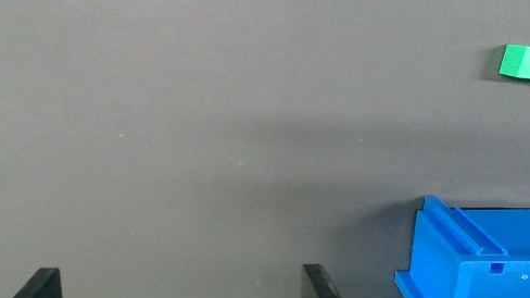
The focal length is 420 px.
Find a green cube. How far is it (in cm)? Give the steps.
Pixel: (526, 62)
Edge pixels: (524, 80), (529, 45)
Size in pixels = sqrt((529 - 524)^2 + (80 - 45)^2) = 35 px
True size ≈ 3.8 cm
Depth = focal length * true size / size in pixels = 420 * 3.8 / 35 = 45.6 cm
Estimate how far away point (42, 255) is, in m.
0.611
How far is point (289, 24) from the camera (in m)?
0.499
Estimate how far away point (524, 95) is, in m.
0.509
